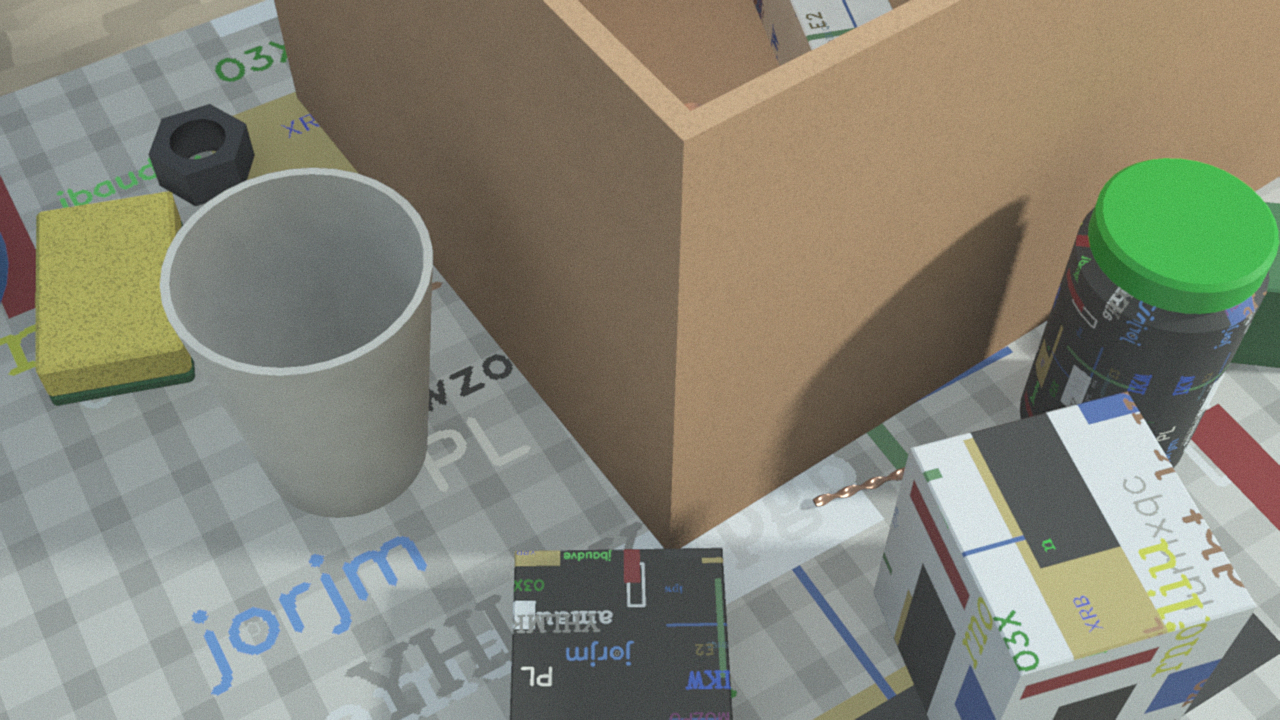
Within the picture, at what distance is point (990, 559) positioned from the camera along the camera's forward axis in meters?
0.47

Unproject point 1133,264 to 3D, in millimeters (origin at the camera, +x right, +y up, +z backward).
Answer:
(162, 31, -511)

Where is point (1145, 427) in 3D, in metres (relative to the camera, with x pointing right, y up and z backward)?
(0.163, -0.022, -0.503)

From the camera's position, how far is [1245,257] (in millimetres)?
512

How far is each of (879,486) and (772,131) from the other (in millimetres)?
213

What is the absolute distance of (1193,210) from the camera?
0.52 metres

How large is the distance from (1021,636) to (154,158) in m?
0.43

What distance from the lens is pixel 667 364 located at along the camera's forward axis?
1.626 ft

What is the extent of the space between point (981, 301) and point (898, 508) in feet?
0.37

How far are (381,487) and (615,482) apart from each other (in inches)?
3.50

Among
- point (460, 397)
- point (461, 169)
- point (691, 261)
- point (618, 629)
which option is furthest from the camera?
point (460, 397)

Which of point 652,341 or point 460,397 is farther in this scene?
point 460,397

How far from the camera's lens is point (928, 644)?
20.77 inches

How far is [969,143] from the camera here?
1.659 feet

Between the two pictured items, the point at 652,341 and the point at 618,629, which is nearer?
the point at 652,341

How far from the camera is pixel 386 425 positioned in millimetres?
551

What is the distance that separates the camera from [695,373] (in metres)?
0.50
